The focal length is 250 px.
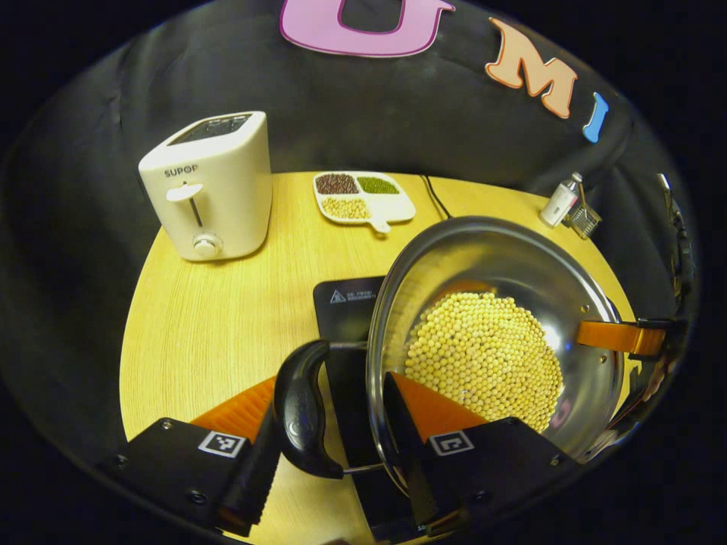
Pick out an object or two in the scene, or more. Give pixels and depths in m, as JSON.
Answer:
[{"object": "table", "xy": [207, 318], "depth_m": 0.206}, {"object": "induction cooktop", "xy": [347, 299], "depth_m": 0.204}, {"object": "pot", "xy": [495, 333], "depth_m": 0.201}]

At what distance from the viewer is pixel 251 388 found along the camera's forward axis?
10.7cm

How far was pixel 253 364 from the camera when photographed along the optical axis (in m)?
0.189

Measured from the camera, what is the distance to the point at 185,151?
14.3cm

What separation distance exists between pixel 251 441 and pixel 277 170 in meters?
0.495

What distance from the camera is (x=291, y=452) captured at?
0.072m

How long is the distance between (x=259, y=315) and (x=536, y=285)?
29.9cm

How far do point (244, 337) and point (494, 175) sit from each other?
0.688 meters

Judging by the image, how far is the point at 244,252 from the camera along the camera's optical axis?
253 mm

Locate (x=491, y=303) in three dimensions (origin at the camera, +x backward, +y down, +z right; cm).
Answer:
(-22.2, 3.5, 13.2)

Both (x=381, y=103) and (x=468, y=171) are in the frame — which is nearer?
(x=381, y=103)

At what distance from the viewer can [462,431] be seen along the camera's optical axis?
6.7 cm

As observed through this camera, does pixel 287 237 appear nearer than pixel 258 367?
No

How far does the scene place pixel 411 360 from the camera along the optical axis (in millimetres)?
174

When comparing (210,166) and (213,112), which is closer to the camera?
(210,166)

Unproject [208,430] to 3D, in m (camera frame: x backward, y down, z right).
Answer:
(-0.058, 0.068, -0.056)

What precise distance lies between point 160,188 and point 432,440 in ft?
0.892

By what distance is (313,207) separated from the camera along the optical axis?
0.353 meters
